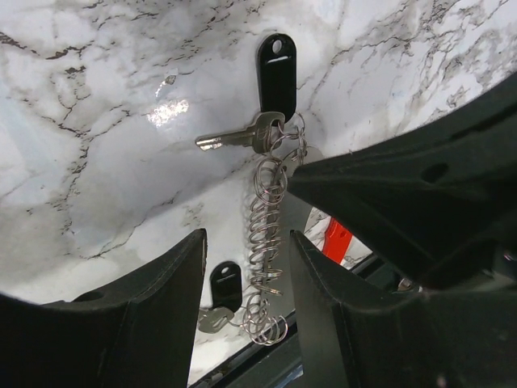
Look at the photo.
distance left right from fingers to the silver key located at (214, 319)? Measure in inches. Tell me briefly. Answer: Close to 1.0 in left.
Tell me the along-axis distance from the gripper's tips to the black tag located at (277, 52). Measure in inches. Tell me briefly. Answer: That'd be 3.2 in.
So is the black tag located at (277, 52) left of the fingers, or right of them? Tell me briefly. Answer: The answer is right.
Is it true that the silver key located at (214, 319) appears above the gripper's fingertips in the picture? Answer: No.
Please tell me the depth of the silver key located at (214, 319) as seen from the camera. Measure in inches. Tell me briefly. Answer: It's about 8.7 in away.
